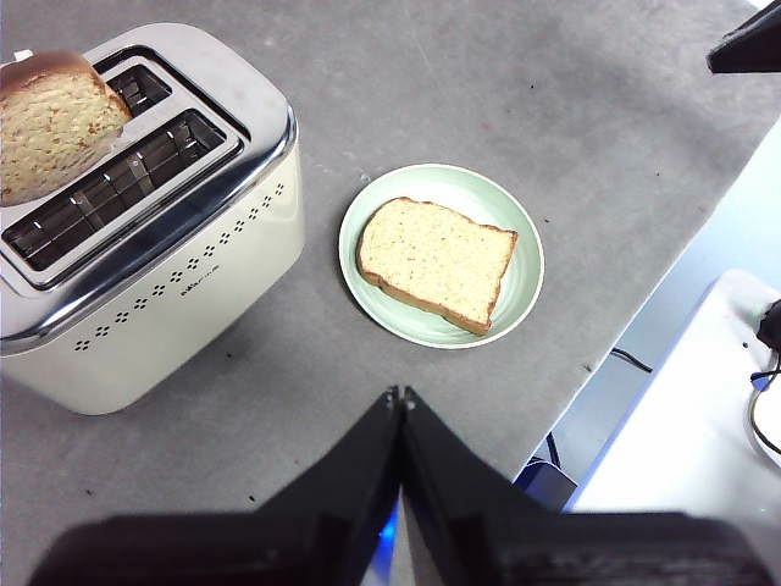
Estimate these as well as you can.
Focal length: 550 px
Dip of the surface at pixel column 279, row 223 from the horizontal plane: 89 deg
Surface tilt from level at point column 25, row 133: 85 deg
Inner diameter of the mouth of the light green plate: 192 mm
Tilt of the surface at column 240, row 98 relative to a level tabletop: 2 deg
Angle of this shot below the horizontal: 65 deg
